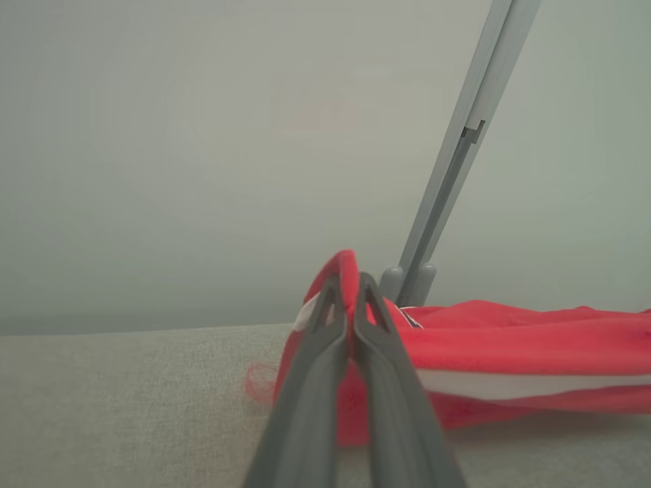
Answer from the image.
| farthest of the spot at pixel (132, 214) and the spot at pixel (146, 312) | the spot at pixel (146, 312) |
| which nearer the spot at pixel (341, 201) or the spot at pixel (388, 278) | the spot at pixel (341, 201) |
| real distance the spot at pixel (26, 249) to the spot at pixel (132, 214) | 0.130 m |
| camera range to the spot at pixel (188, 351) | 0.226 m |
| sensor-to-spot at pixel (26, 249) distance | 0.418 m |
| dist the spot at pixel (341, 201) to the spot at pixel (45, 204) | 0.354 m |
